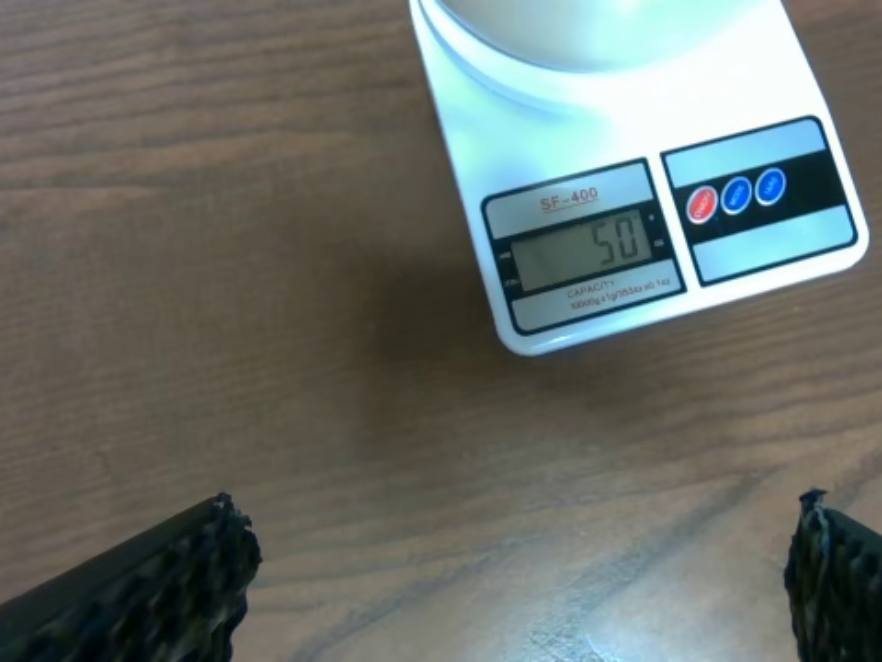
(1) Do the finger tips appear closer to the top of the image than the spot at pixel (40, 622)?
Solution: yes
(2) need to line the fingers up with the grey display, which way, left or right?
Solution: right
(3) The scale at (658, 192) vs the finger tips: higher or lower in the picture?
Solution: higher
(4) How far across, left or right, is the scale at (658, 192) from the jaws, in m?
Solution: 0.05 m right
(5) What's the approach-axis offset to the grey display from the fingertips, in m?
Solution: 0.15 m
